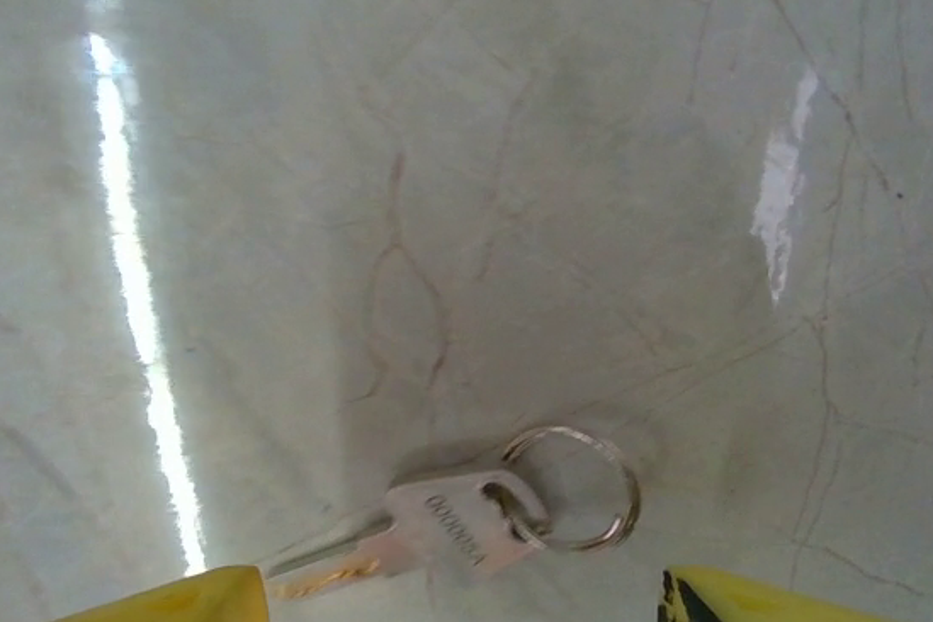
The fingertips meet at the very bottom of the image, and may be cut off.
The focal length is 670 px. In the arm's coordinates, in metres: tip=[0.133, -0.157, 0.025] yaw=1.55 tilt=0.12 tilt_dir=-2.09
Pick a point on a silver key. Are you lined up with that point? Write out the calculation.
Silver key: at (451, 525)
Where the gripper would land: (471, 528)
Gap right in the image: about -0.003 m
Gap up in the image: about 0.000 m
Image right, in the arm's axes = (cos(yaw), sin(yaw)) = (cos(1.55), sin(1.55)) = (0.021, 1.000)
Image up, in the arm's axes = (-sin(yaw), cos(yaw)) = (-1.000, 0.021)
Move = gap right * image right + gap up * image up = -0.003 * (0.021, 1.000) + 0.000 * (-1.000, 0.021) = (0.000, -0.003) m
Target = tip + move = (0.133, -0.157) + (0.000, -0.003) = (0.133, -0.160) m
Length of the move = sqrt(0.000^2 + (-0.003)^2) = 0.003 m
Lined up (within 0.02 m)? 0.003 < 0.02, so yes
